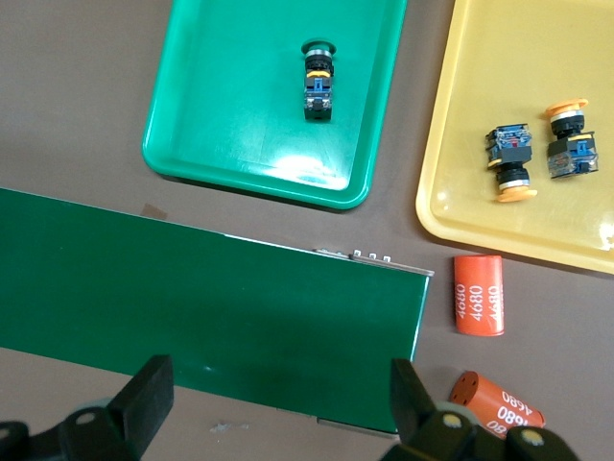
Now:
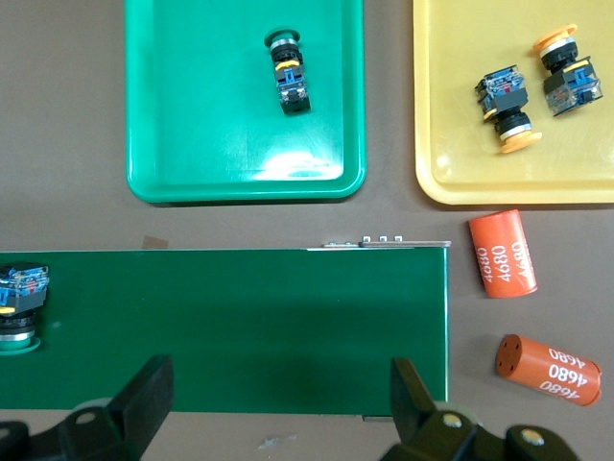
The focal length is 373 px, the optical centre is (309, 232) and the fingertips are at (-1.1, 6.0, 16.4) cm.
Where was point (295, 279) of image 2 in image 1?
[282, 275]
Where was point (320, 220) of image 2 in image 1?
[317, 226]
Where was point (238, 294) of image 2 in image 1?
[225, 279]
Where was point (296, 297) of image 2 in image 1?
[280, 293]
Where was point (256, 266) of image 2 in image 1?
[249, 256]
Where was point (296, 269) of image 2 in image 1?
[286, 267]
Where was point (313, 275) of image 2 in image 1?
[300, 275]
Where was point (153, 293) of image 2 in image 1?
[144, 260]
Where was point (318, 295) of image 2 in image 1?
[301, 295]
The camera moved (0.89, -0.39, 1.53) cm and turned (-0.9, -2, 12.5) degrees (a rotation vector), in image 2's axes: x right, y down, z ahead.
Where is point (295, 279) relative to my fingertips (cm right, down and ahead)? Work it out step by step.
Match in image 1: (282, 275)
Lens distortion: small
With the camera's turn undone = (282, 275) rotated by (0.9, 2, -12.5) degrees = (304, 272)
Parallax in x = 304 − 295 = 9 px, too small to triangulate
Depth by eye ≈ 33.4 cm
Right of the camera = (x − centre x) × depth / focal length = (295 − 309) × 33.4 / 373 = -1.3 cm
Down from the camera = (y − centre y) × depth / focal length = (279 − 232) × 33.4 / 373 = 4.2 cm
From the fingertips = (right, down, depth) − fingertips = (-1.3, 4.2, 33.4) − (-1.1, 6.0, 16.4) = (-0.2, -1.8, 17.0) cm
Between the fingers? no
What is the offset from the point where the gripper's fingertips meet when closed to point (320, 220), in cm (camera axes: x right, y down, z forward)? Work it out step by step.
Match in image 1: (317, 226)
Lens distortion: small
With the camera's turn undone = (317, 226) rotated by (0.9, 2, -12.5) degrees = (328, 217)
Parallax in x = 328 − 320 = 8 px, too small to triangulate
Depth by eye ≈ 40.1 cm
Right of the camera = (x − centre x) × depth / focal length = (320 − 309) × 40.1 / 373 = 1.2 cm
Down from the camera = (y − centre y) × depth / focal length = (220 − 232) × 40.1 / 373 = -1.3 cm
From the fingertips = (right, down, depth) − fingertips = (1.2, -1.3, 40.1) − (-1.1, 6.0, 16.4) = (2.3, -7.3, 23.7) cm
Between the fingers? no
